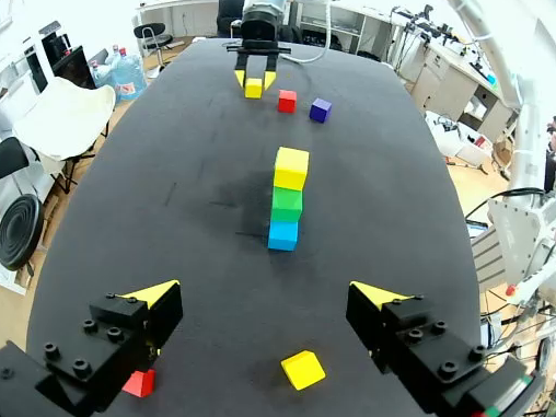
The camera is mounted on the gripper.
- In the actual world, the spot at (221, 55) is how far from the spot at (294, 317)? Reply in plain English.
- From the spot at (221, 55) to the spot at (294, 317) it is 64.6cm.
- Taking depth into account, what's the distance between the spot at (304, 373) and the spot at (355, 366)? Reply in plain English.
- The straight-line distance between the spot at (304, 373) and the spot at (355, 366) is 7.2cm.
- How much greater is the camera distance to the spot at (221, 55) than to the spot at (304, 373)? Reply in plain English.
- The distance from the camera to the spot at (221, 55) exceeds that to the spot at (304, 373) by 35.1cm.
- What's the distance to the spot at (355, 366) from the camera position? Reply in plain English.
- The photo places the spot at (355, 366) at a depth of 20.6cm.
- Depth of the spot at (396, 130) minus depth of the spot at (293, 356)? Reply in plain English.
- The spot at (396, 130) is farther from the camera than the spot at (293, 356) by 21.9cm.
